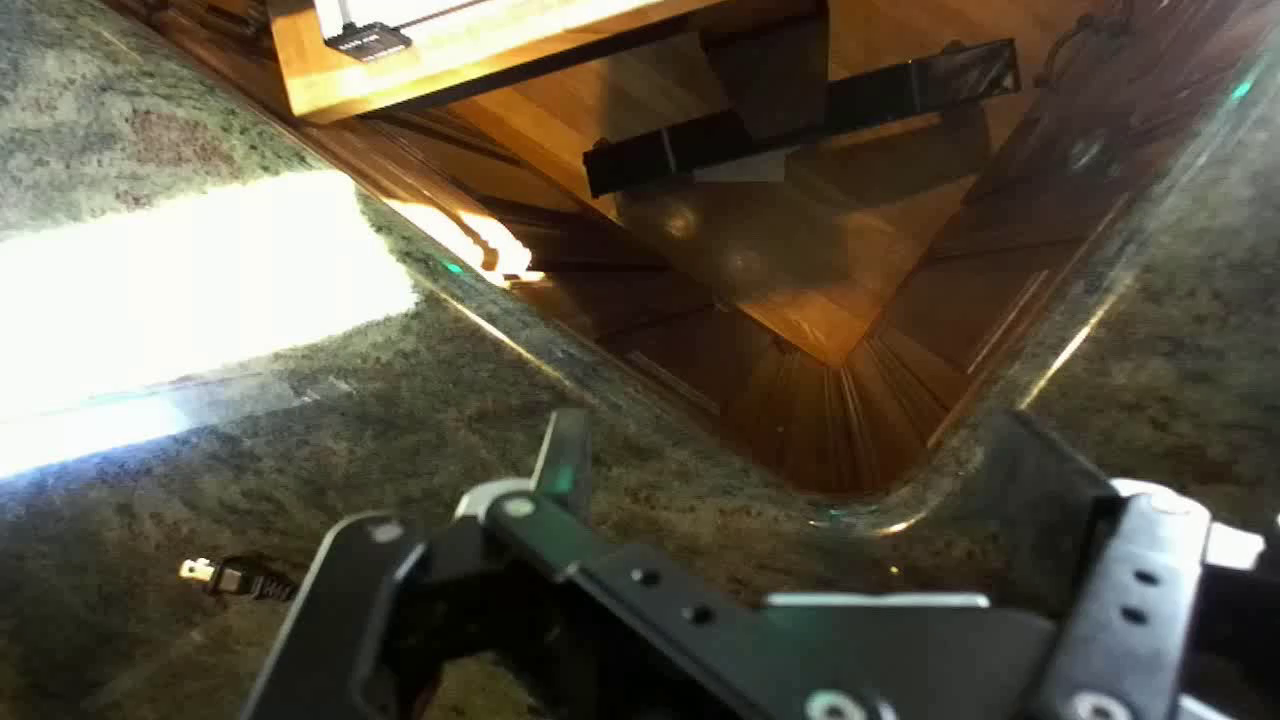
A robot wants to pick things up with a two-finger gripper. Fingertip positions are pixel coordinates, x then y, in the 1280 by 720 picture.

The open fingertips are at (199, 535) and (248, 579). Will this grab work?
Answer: No

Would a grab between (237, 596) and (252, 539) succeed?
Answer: Yes

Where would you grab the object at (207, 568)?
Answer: [[228, 610], [254, 520]]

